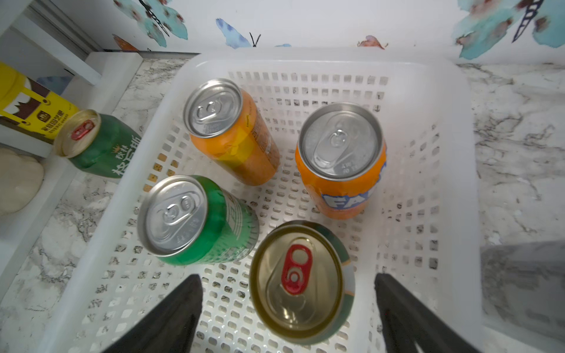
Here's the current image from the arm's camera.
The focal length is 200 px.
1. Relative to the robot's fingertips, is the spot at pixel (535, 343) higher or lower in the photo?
lower
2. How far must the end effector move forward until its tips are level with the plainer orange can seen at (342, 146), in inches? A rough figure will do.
2 in
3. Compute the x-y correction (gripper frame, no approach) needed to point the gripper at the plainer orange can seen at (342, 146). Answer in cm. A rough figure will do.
4 cm right, then 5 cm up
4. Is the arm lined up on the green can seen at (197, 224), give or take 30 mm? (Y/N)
N
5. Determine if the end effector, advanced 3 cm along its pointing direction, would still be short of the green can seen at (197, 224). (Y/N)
Y
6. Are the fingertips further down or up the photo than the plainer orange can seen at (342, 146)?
down
